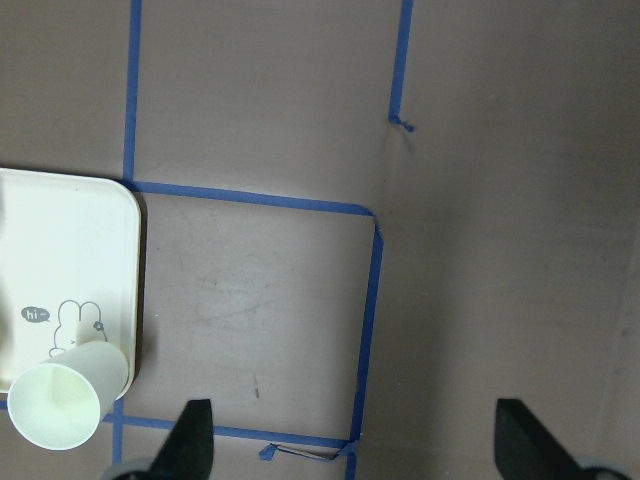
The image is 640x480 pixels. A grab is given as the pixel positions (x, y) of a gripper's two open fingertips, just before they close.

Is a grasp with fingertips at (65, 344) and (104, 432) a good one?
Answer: Yes

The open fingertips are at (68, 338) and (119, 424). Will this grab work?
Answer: Yes

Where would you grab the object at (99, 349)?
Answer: [[37, 354], [106, 428]]

